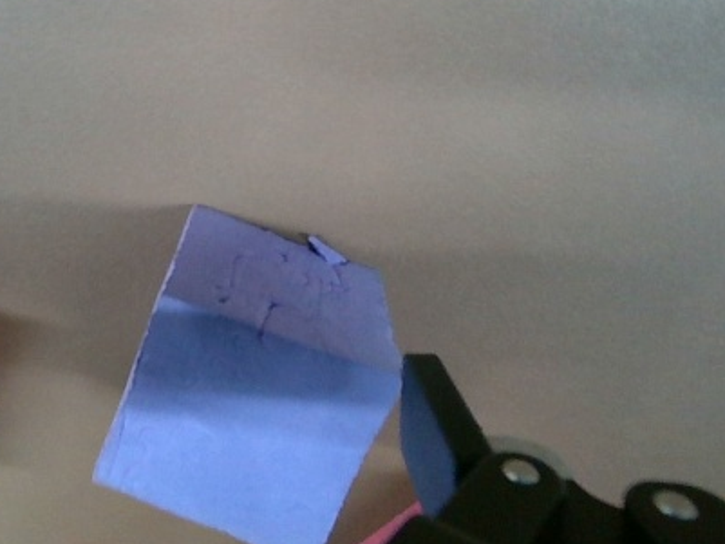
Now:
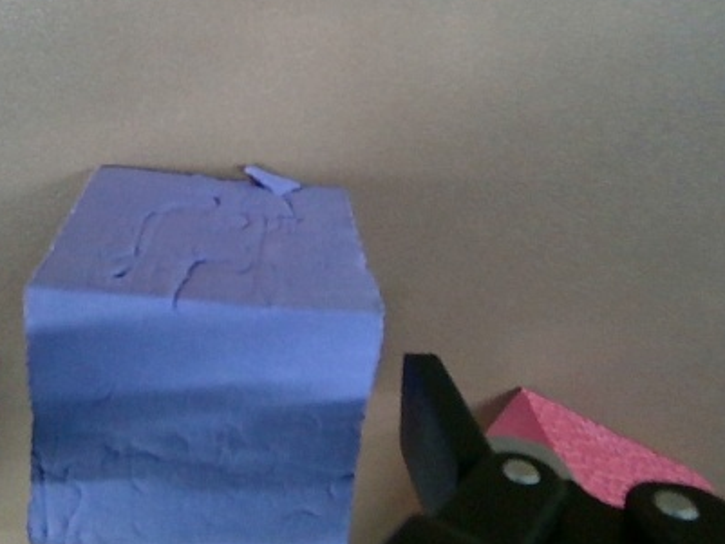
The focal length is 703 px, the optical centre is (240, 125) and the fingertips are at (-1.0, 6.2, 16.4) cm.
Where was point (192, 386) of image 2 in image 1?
[252, 395]
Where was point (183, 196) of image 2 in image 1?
[261, 246]
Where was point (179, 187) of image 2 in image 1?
[257, 238]
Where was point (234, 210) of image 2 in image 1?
[298, 268]
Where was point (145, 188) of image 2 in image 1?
[232, 233]
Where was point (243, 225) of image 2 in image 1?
[304, 282]
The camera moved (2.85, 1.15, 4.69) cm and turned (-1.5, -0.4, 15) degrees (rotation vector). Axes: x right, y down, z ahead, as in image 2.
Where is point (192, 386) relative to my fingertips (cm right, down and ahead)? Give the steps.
In image 1: (252, 395)
Lens distortion: small
Without the rotation = (252, 395) rotated by (1.5, 0.4, -15) degrees = (323, 362)
Disparity in x = 323 - 192 = 131 px
Pixels from centre = 323 - 240 = 83 px
Depth = (focal length · move right - pixels from centre · move ahead) / disparity = (703 · 2.85 - 83 · 4.69) / 131 = (2003.55 - 389.27) / 131 = 1614.28 / 131 = 12.3 cm
Right of the camera = (x - centre x) · depth / focal length = (192 - 240) · 12.3 / 703 = -0.8 cm
Down from the camera = (y - centre y) · depth / focal length = (386 - 125) · 12.3 / 703 = 4.6 cm
Offset = (right, down, depth) - fingertips = (-0.8, 4.6, 12.3) - (-1.0, 6.2, 16.4) = (0.2, -1.6, -4.1) cm
Is that point where the fingertips would close? no
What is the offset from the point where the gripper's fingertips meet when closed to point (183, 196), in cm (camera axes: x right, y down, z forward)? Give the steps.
In image 1: (261, 246)
Lens distortion: small
Without the rotation = (261, 246) rotated by (1.5, 0.4, -15) degrees = (294, 217)
Disparity in x = 294 - 183 = 111 px
Pixels from centre = 294 - 240 = 54 px
Depth = (focal length · move right - pixels from centre · move ahead) / disparity = (703 · 2.85 - 54 · 4.69) / 111 = (2003.55 - 253.26) / 111 = 1750.29 / 111 = 15.8 cm
Right of the camera = (x - centre x) · depth / focal length = (183 - 240) · 15.8 / 703 = -1.3 cm
Down from the camera = (y - centre y) · depth / focal length = (196 - 125) · 15.8 / 703 = 1.6 cm
Offset = (right, down, depth) - fingertips = (-1.3, 1.6, 15.8) - (-1.0, 6.2, 16.4) = (-0.3, -4.6, -0.6) cm
Is that point where the fingertips would close? no
